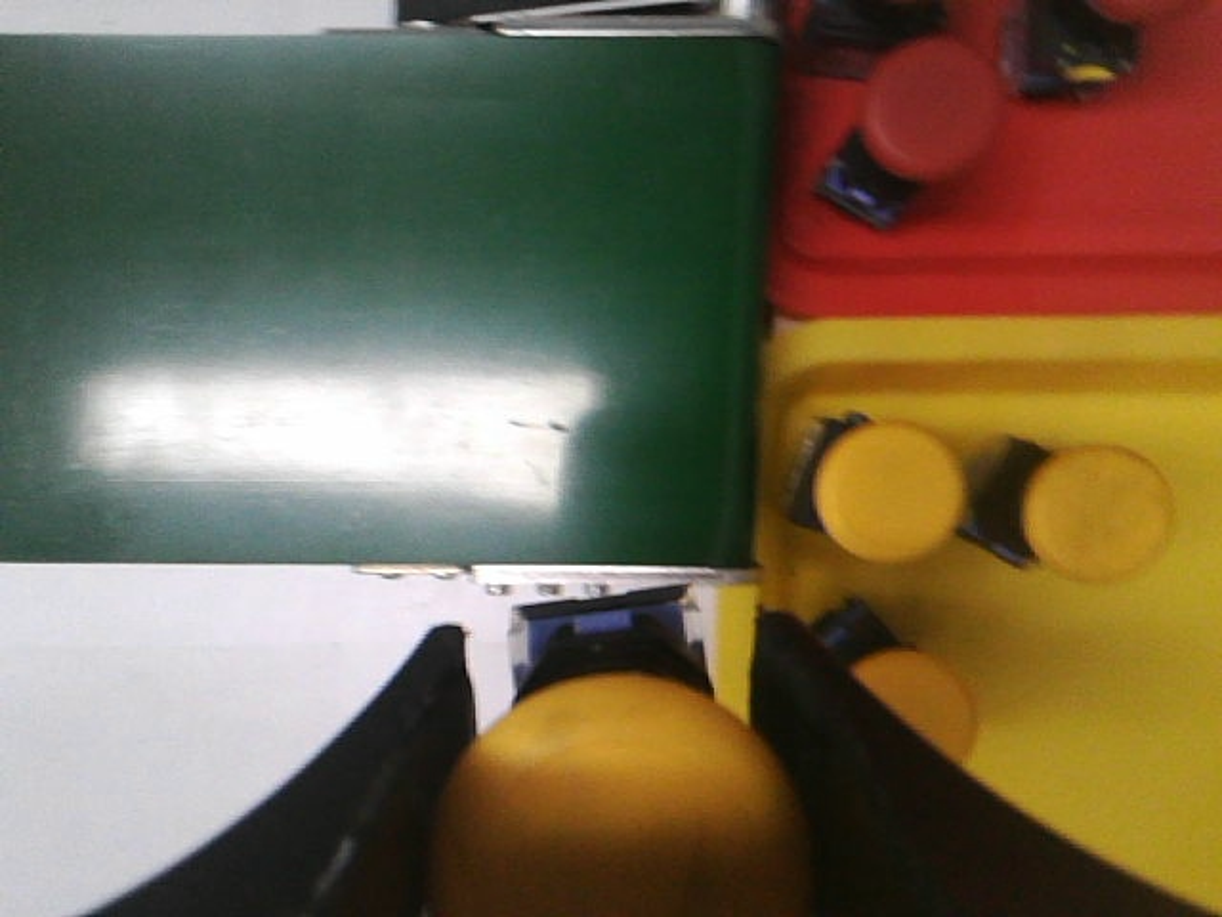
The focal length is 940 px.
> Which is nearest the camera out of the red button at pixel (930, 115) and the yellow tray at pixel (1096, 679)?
red button
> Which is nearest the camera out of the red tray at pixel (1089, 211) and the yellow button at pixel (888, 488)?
yellow button
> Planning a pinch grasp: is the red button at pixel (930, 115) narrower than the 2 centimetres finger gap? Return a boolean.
false
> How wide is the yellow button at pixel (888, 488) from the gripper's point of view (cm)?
3.8
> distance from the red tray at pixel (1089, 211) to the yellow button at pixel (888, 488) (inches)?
5.8
